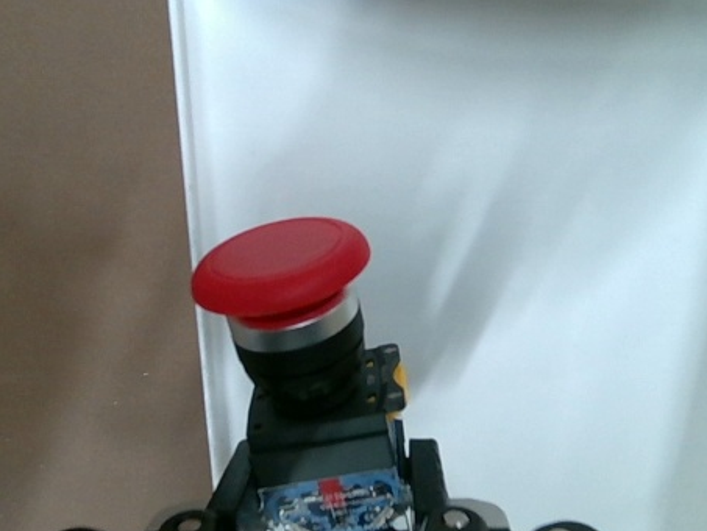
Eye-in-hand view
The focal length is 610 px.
Find a red button and give the pixel.
Answer:
x=294, y=327
In this picture, how far from the camera is pixel x=650, y=19?
Answer:
That's 19.6 cm.
